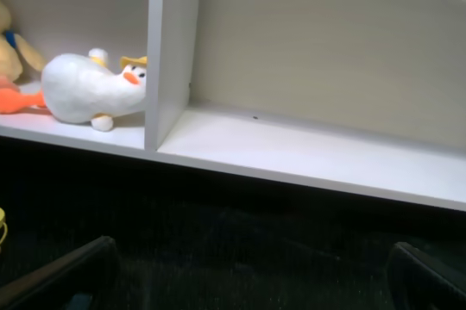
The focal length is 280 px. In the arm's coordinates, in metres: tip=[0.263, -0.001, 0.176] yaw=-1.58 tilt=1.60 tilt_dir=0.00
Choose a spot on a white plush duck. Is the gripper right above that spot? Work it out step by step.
White plush duck: at (91, 86)
Where the gripper would land: below the image
Gap right in the image ≈ -0.173 m
Gap up in the image ≈ 0.219 m
Image right, in the arm's axes = (cos(yaw), sin(yaw)) = (cos(-1.58), sin(-1.58)) = (-0.009, -1.000)
Image up, in the arm's axes = (-sin(yaw), cos(yaw)) = (1.000, -0.009)
Move = gap right * image right + gap up * image up = -0.173 * (-0.009, -1.000) + 0.219 * (1.000, -0.009) = (0.221, 0.171) m
Goal = tip + move = (0.263, -0.001) + (0.221, 0.171) = (0.484, 0.170) m
Length of the move = sqrt(0.221^2 + 0.171^2) = 0.279 m
Lined up (within 0.02 m)? 0.279 >= 0.02, so no
